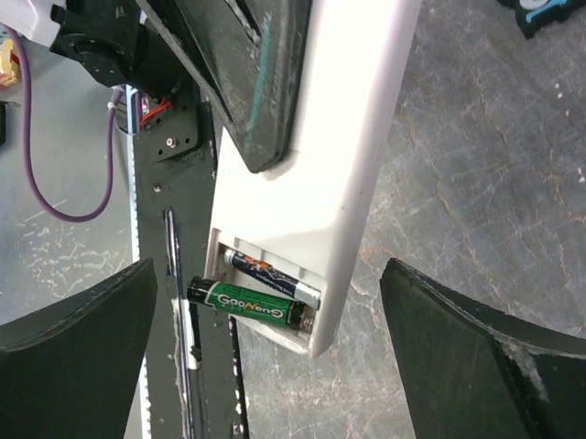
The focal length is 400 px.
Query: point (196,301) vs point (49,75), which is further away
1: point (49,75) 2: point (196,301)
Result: 1
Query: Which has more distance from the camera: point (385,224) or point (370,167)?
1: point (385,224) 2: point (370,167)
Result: 1
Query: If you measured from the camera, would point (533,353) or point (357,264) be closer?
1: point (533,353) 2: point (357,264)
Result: 1
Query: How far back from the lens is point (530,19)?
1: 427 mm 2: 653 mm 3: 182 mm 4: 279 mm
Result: 4
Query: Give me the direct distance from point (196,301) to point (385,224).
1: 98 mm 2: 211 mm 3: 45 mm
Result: 2
